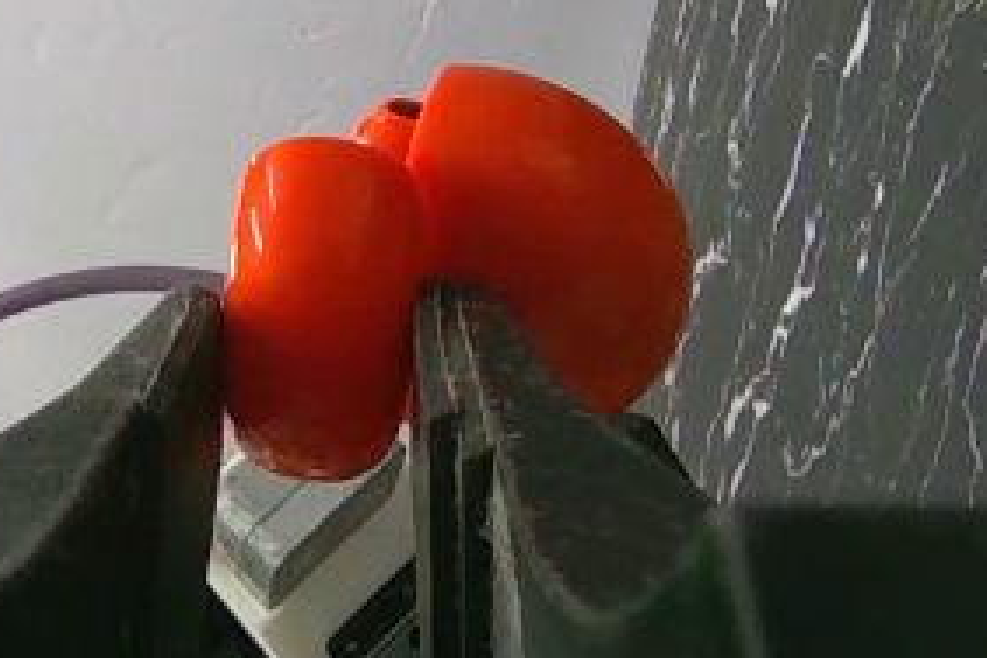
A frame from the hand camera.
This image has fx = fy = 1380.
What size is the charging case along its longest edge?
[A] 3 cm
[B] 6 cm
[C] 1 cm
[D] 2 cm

[A]

